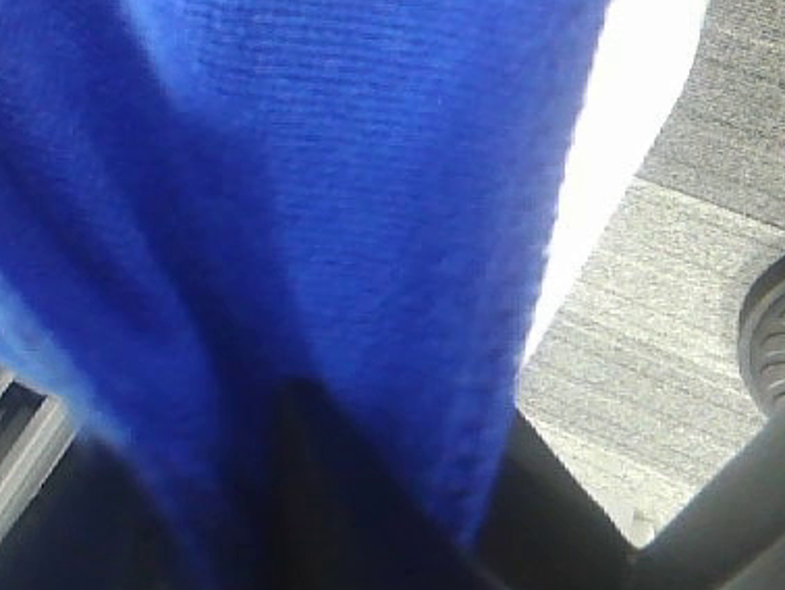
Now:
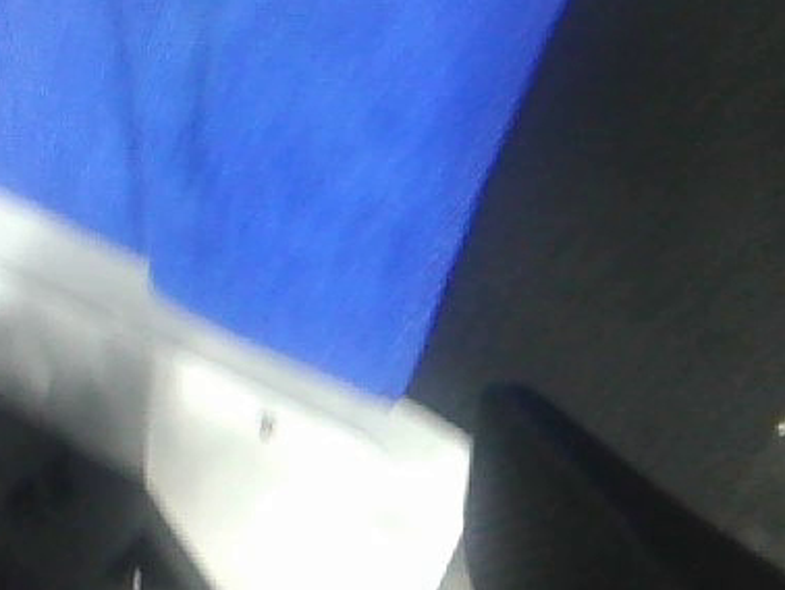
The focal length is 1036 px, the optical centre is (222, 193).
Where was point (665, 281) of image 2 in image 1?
out of view
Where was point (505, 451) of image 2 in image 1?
on the gripper
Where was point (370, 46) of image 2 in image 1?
out of view
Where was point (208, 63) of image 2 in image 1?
out of view
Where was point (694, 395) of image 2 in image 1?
out of view
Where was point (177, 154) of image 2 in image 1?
out of view
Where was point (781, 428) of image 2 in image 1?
out of view
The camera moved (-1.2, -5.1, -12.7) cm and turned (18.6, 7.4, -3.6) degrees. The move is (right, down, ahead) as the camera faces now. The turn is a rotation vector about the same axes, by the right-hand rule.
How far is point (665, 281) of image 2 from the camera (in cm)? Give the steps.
In image 1: out of view, so can't triangulate
Estimated depth ≈ 21.5 cm
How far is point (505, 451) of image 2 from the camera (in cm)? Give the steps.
In image 1: it moves with the camera, so can't triangulate
Estimated depth ≈ 10.7 cm
